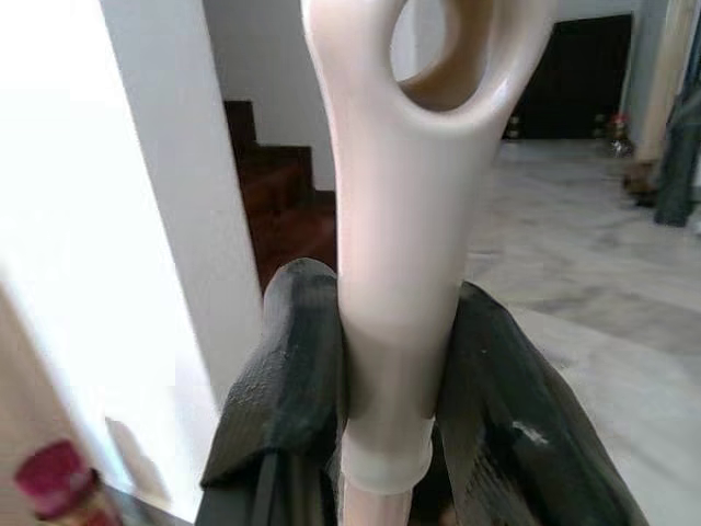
Input: Along the viewing direction, how far away is the surface at <454, 246>? [cm]
Output: 6.6 cm.
Input: How much distance lies between the surface at <454, 246> and the surface at <126, 494>, point to point? [cm]
Output: 110.0 cm.
Input: Give me the range from the camera to the surface at <96, 423>. [cm]
Output: 84.0 cm.
Input: At what distance from the camera does the surface at <126, 494> appear? [cm]
Output: 92.3 cm.
